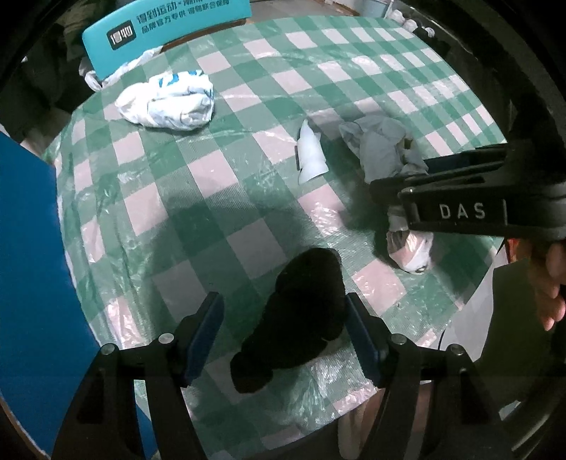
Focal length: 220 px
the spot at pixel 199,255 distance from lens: 14.1 cm
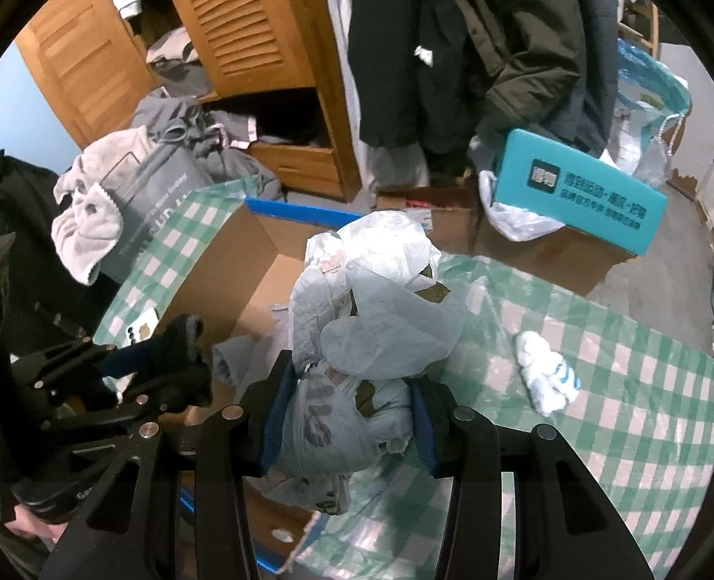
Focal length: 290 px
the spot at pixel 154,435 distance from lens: 6.0 cm
